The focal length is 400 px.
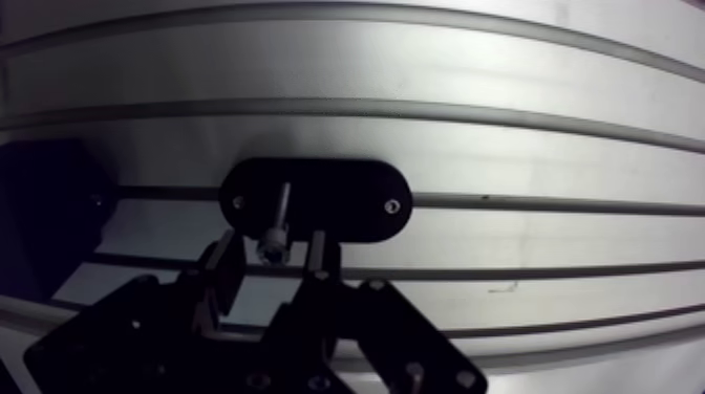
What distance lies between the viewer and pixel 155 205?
225 mm

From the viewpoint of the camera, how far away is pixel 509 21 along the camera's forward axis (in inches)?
7.32

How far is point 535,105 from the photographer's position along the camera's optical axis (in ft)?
0.651

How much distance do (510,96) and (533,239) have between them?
91 mm

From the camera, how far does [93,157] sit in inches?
8.31

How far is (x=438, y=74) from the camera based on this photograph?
0.193 m

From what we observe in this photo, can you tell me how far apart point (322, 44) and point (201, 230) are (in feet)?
0.420

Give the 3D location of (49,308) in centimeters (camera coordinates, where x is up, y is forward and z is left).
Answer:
(-8.6, 26.4, 25.3)

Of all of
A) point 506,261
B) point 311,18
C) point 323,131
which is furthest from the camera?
point 506,261

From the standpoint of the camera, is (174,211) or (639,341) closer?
(174,211)

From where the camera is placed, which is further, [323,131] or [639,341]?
[639,341]

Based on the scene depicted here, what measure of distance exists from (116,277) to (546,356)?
327mm

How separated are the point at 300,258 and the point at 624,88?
8.81 inches

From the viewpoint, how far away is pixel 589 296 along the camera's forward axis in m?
0.253

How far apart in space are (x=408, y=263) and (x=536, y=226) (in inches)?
3.28

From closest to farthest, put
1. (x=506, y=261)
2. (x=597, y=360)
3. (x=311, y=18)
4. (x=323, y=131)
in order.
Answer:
1. (x=311, y=18)
2. (x=323, y=131)
3. (x=506, y=261)
4. (x=597, y=360)

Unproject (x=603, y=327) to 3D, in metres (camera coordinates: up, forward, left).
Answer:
(-0.097, 0.269, -0.208)

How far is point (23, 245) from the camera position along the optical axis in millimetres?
157

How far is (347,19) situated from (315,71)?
0.032 m

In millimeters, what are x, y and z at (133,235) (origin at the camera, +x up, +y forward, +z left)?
(-18, 233, 138)

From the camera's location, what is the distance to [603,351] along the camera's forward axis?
0.270 meters

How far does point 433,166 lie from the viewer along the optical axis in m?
0.214
